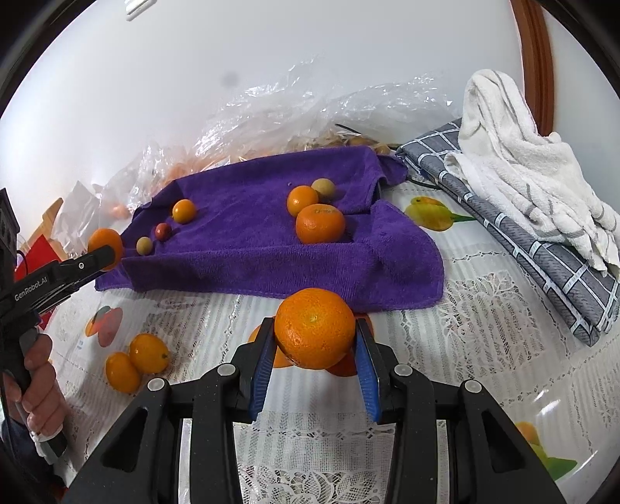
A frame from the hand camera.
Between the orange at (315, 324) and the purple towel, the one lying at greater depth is the purple towel.
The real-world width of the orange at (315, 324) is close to 3.6 cm.
